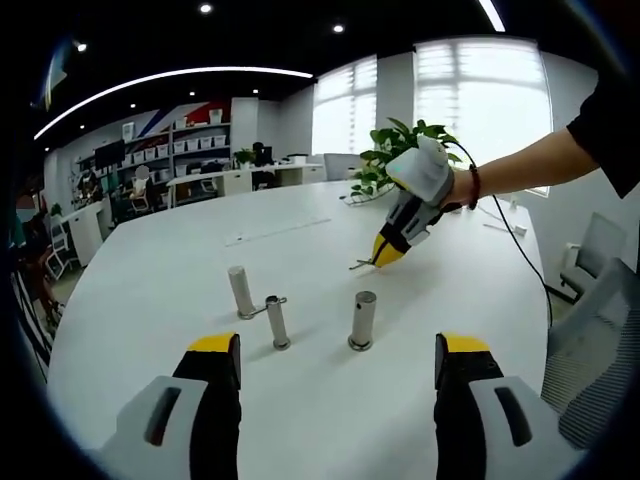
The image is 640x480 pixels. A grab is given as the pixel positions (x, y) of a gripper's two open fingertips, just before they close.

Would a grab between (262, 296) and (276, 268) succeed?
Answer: No

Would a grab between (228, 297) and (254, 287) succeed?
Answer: Yes

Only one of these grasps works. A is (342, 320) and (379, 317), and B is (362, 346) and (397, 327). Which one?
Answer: A

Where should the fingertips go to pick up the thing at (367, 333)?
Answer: [[340, 323], [382, 318]]

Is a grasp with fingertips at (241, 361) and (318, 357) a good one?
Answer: No

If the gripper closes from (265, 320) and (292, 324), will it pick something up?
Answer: Yes

